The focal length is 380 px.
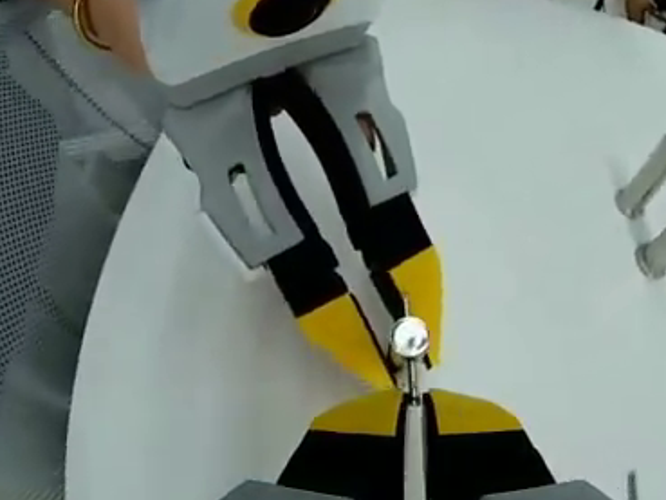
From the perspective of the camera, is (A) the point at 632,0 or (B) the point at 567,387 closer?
(B) the point at 567,387

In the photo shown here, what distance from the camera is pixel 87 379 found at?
0.578ft

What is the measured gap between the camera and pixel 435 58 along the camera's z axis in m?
0.299

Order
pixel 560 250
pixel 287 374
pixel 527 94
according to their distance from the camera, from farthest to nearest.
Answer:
1. pixel 527 94
2. pixel 560 250
3. pixel 287 374

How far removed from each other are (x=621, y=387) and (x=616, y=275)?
7.1 cm

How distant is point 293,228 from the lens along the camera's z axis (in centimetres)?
12.7

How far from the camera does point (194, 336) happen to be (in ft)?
0.616

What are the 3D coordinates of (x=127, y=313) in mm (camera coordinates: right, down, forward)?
(-119, 37, 196)

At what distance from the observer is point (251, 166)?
12.1 centimetres

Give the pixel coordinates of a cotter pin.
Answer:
(412, 383)

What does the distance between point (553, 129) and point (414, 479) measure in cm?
26.0

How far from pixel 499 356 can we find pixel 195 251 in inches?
6.83

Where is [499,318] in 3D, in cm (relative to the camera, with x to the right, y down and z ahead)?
(8.4, 3.6, 18.1)

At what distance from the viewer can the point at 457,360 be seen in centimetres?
17.3

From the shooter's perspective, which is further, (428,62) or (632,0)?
(632,0)

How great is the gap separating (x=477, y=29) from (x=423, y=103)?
0.157 m

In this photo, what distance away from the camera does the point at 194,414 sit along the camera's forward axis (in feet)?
0.549

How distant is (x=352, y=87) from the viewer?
12.4cm
